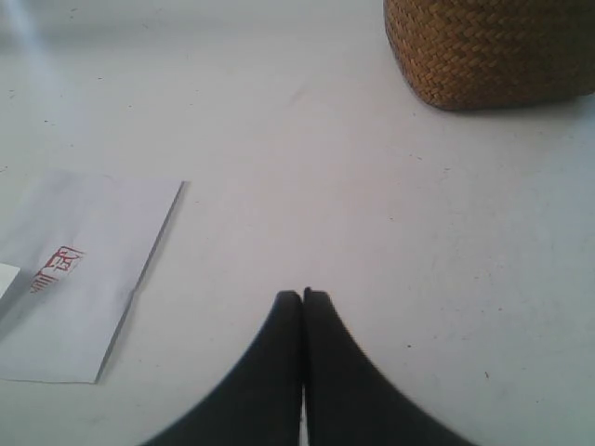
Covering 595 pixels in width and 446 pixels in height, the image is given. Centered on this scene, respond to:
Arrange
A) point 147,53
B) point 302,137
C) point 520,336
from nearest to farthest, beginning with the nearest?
point 520,336
point 302,137
point 147,53

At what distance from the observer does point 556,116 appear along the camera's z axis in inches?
15.88

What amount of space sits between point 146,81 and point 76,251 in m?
0.215

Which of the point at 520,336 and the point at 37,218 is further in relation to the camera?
the point at 37,218

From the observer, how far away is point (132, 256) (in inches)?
11.37

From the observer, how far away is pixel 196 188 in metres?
0.335

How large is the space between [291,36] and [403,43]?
16.0 centimetres

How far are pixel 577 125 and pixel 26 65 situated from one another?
20.52 inches

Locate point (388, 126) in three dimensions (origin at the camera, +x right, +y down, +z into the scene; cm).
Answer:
(7.9, -6.5, 39.2)

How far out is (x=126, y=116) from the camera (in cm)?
40.1

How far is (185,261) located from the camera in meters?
0.286

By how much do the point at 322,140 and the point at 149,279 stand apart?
17.8 cm

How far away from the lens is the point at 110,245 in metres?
0.295

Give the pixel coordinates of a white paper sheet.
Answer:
[79,273]

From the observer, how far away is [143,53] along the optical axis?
488mm

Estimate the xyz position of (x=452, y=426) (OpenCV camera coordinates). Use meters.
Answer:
(0.074, 0.106, 0.219)

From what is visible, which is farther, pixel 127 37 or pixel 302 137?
pixel 127 37

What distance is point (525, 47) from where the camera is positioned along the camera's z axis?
13.38 inches
